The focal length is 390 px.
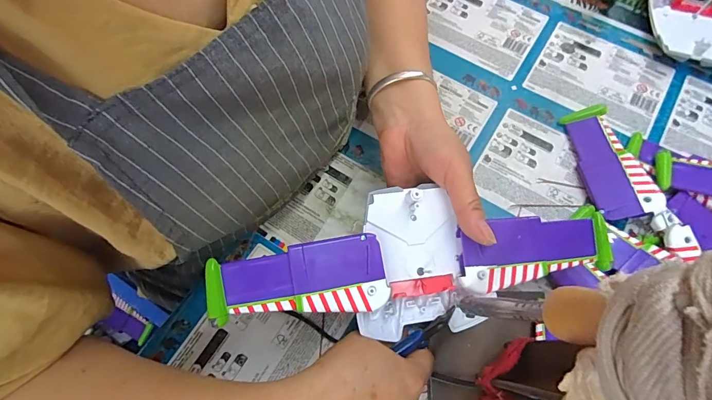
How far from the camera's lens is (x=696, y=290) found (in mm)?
93

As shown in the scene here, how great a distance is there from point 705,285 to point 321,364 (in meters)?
0.204

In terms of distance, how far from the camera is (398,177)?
320mm

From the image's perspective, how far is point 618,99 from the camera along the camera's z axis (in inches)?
16.27

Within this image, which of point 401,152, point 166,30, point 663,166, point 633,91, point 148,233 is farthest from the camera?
point 633,91

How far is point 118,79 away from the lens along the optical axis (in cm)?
18.5

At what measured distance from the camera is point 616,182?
35.8cm

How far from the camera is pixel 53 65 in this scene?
0.167m

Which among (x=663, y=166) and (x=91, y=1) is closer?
(x=91, y=1)

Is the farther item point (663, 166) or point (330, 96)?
point (663, 166)

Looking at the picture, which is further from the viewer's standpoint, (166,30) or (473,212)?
(473,212)

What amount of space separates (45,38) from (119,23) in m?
0.030

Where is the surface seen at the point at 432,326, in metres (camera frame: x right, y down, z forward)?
(0.056, 0.093, 0.286)

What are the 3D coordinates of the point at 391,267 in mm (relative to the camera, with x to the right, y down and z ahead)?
(27, 50, 288)

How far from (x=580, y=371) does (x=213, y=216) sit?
0.210 metres

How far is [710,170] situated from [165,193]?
46.0 centimetres

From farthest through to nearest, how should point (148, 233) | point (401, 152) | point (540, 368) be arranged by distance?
point (401, 152) > point (540, 368) > point (148, 233)

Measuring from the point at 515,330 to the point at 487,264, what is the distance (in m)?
0.075

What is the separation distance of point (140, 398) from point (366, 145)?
0.278m

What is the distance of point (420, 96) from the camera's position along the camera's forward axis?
31.4 centimetres

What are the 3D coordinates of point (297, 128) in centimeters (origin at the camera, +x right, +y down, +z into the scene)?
(-4.3, -5.2, 28.5)

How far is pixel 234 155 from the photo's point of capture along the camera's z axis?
0.245 metres

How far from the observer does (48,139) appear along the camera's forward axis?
0.591 feet
